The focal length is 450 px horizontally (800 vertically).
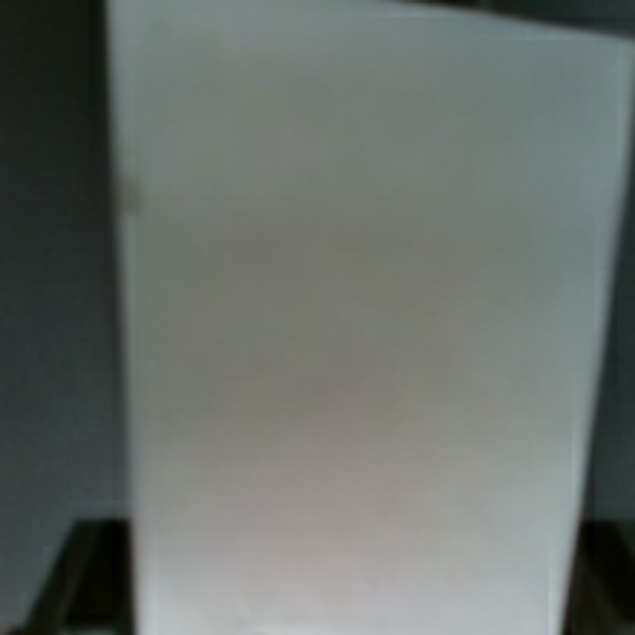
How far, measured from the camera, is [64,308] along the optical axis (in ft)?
0.290

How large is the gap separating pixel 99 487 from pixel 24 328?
0.074 ft

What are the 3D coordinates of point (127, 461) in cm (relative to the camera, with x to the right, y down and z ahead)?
(-3.9, 1.7, 9.4)

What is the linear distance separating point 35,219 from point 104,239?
1.3 cm

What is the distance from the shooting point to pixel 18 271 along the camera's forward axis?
0.287 feet

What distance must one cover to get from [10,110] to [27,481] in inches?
1.66

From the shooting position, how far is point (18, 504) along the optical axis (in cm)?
9.6

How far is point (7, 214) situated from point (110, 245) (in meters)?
0.019

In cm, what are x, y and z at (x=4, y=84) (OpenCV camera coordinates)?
(-5.6, -2.3, 8.1)

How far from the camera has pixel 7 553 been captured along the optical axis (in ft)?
0.321

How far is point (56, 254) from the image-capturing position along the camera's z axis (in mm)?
87

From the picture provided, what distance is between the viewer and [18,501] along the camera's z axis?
96 millimetres

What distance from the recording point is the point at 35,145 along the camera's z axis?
0.083 metres

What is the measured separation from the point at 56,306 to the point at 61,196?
0.012m

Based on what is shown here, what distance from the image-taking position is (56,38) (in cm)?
8.0

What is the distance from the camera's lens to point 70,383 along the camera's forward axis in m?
0.091

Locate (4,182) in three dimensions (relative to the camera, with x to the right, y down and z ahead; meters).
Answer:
(-0.058, -0.014, 0.085)
